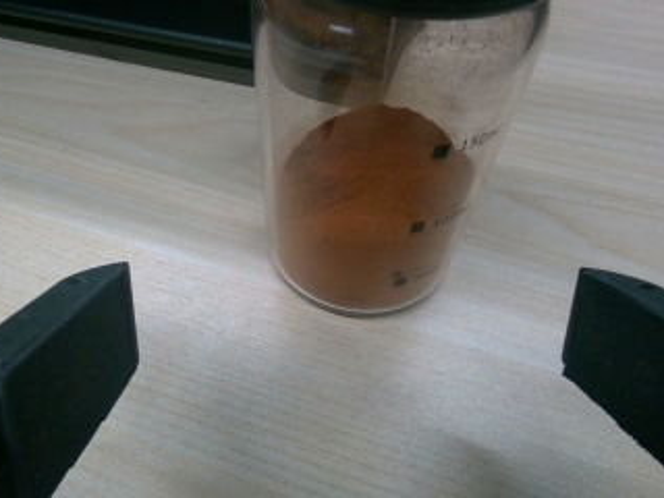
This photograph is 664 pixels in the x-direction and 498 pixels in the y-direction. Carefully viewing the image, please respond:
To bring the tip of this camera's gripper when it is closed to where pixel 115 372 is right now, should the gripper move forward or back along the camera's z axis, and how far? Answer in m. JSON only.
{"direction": "back", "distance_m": 0.033}

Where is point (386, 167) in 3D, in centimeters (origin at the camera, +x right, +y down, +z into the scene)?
(1.5, -2.2, 12.1)

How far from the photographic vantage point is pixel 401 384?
158 millimetres

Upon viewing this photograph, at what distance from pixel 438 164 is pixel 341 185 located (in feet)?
0.090

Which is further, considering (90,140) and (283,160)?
(90,140)

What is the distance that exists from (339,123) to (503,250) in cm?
11.8

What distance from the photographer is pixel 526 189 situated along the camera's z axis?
230 millimetres

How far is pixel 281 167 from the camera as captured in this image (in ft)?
0.456

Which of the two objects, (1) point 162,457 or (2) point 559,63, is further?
(2) point 559,63

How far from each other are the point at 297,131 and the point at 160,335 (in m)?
0.094

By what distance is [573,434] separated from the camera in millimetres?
151

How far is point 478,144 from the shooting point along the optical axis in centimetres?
12.2

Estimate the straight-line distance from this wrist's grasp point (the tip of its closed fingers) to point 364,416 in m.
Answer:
0.062

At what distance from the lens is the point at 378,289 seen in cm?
16.1

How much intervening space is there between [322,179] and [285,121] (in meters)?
0.019

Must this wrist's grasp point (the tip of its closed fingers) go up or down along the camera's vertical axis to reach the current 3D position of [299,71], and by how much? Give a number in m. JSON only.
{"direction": "up", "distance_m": 0.051}

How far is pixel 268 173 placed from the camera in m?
0.150

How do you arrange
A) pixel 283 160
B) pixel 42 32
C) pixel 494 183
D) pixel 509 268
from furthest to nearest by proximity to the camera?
pixel 42 32 → pixel 494 183 → pixel 509 268 → pixel 283 160

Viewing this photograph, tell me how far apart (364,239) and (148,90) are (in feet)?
0.677

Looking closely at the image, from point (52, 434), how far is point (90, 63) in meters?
0.307

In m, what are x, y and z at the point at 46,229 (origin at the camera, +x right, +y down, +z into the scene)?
(-0.128, -0.009, 0.196)

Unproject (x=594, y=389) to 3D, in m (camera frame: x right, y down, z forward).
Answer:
(0.053, 0.028, 0.093)

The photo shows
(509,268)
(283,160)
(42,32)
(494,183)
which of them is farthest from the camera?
(42,32)

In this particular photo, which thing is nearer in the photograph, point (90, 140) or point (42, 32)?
point (90, 140)

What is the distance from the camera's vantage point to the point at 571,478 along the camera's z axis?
0.464 ft

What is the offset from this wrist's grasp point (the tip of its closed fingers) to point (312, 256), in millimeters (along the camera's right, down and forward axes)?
(-10, -4, 44)

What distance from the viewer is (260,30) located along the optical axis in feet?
0.381
